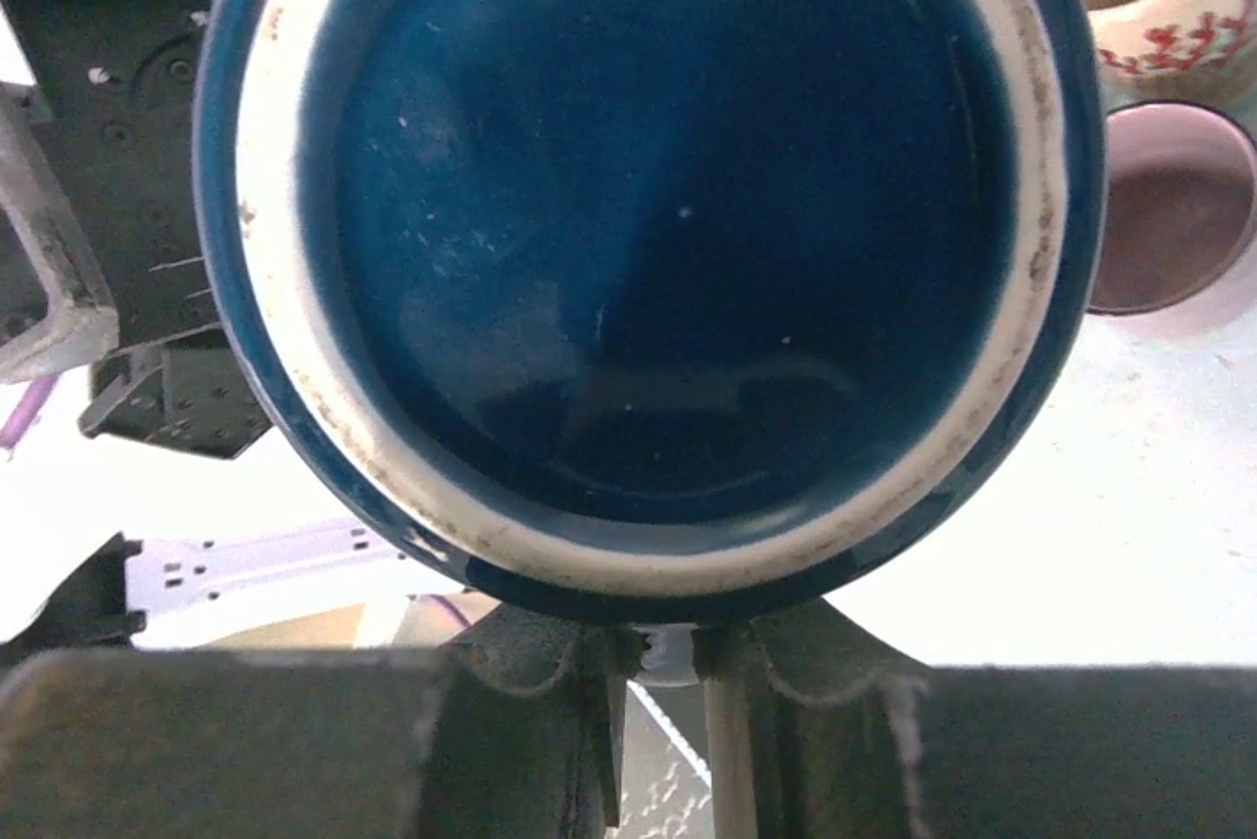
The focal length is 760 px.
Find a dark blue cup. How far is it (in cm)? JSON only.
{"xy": [652, 246], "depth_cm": 8.6}
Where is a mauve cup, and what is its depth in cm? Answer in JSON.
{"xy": [1213, 193], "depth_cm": 35.0}
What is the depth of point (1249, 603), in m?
0.340
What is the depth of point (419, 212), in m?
0.081
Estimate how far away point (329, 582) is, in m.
0.481
